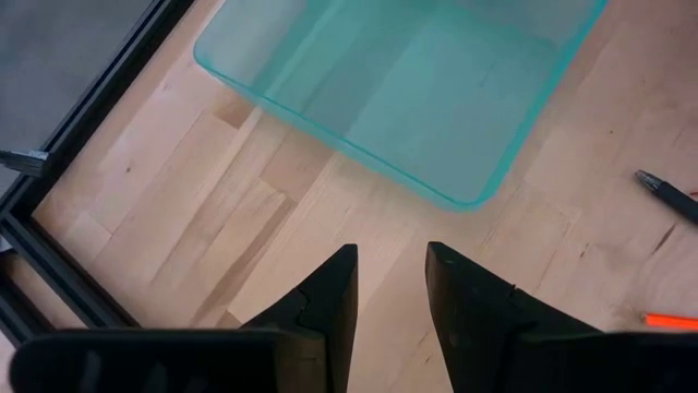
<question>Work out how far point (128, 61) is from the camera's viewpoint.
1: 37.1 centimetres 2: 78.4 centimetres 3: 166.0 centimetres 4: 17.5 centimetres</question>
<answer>1: 37.1 centimetres</answer>
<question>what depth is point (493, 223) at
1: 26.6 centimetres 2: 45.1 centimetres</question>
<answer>1: 26.6 centimetres</answer>
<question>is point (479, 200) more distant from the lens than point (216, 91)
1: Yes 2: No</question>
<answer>2: No</answer>
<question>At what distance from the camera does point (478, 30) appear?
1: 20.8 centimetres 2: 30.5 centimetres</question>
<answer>2: 30.5 centimetres</answer>
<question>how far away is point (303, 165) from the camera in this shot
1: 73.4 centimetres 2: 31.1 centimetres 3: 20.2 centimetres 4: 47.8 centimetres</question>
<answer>2: 31.1 centimetres</answer>
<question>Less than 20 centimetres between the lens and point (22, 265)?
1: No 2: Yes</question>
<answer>1: No</answer>
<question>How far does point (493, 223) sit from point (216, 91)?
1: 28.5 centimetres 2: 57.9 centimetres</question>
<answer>1: 28.5 centimetres</answer>
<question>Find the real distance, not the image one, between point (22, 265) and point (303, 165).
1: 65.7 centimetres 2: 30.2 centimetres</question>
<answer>2: 30.2 centimetres</answer>
